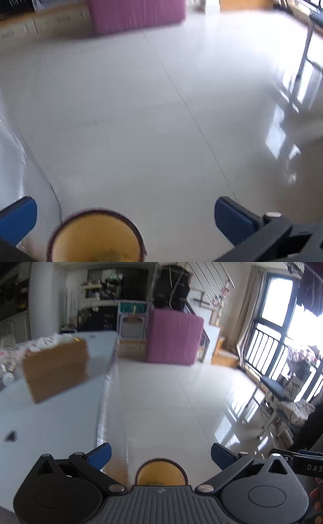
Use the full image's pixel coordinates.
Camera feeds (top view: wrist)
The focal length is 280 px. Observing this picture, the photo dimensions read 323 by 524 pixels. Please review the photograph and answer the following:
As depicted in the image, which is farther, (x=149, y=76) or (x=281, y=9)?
(x=281, y=9)

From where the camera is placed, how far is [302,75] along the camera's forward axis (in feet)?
5.289

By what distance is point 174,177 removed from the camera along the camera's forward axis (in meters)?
1.108

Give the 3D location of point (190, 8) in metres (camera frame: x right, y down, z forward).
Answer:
(0.278, -1.083, 2.282)

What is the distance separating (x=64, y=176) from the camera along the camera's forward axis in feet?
3.666

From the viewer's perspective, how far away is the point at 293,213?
3.160 ft

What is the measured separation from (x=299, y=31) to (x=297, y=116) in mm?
1175

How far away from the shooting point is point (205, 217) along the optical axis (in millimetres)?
981

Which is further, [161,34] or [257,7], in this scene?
[257,7]

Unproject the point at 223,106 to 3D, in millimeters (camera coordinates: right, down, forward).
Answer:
(322, -122, 1404)

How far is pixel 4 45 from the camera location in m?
1.974

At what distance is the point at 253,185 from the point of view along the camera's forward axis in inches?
42.01

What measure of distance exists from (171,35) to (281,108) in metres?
1.023

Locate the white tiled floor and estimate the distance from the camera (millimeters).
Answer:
(159,114), 1377 millimeters

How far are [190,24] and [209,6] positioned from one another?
0.323 m

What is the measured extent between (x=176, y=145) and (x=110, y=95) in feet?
1.692

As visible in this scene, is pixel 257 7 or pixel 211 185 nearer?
pixel 211 185

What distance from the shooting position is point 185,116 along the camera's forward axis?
136.0 cm
